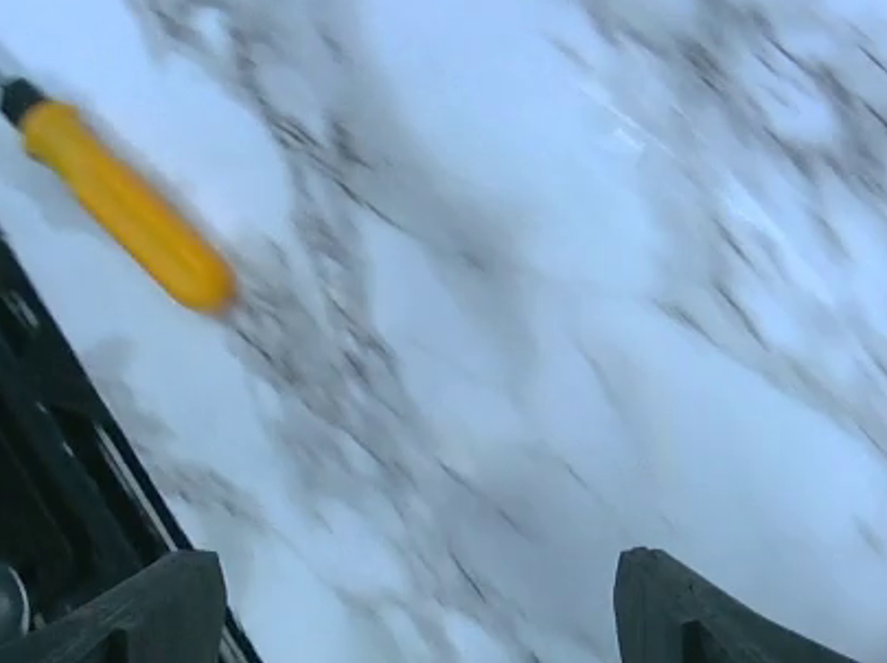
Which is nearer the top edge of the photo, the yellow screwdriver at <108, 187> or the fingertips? The yellow screwdriver at <108, 187>.
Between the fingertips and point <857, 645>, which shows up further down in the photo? Point <857, 645>.
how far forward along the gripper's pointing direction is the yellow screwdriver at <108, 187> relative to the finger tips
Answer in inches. About 4.9 inches.
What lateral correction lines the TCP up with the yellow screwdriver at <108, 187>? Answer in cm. Left: 8.6 centimeters.
